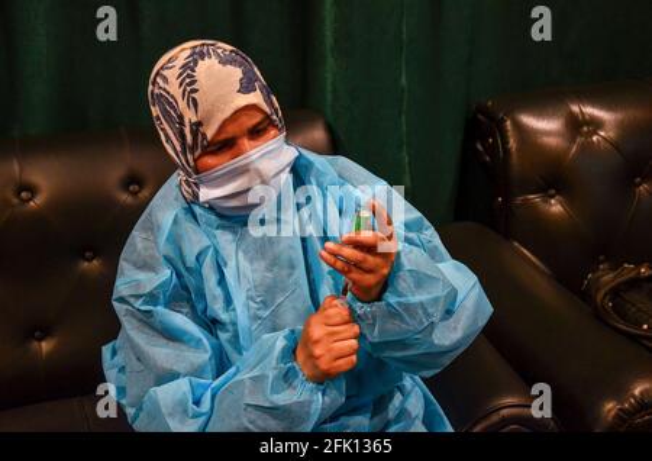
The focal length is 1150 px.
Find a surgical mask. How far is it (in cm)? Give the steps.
Location: (247, 177)
Edges: (200, 202), (294, 148)
Size in the image = √((294 − 200)² + (202 − 148)²) = 108 px
Physical size ≈ 18.4 cm
Depth = focal length × physical size / size in the image = 1150 × 18.4 / 108 = 195.9 cm
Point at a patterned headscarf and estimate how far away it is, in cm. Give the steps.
Location: (203, 100)
Edges: (170, 155), (233, 48)
Size in the image = √((233 − 170)² + (155 − 48)²) = 124 px
Physical size ≈ 21.0 cm
Depth = focal length × physical size / size in the image = 1150 × 21.0 / 124 = 194.8 cm
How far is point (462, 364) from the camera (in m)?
2.123
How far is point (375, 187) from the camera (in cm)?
208.4
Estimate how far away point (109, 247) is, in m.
2.320
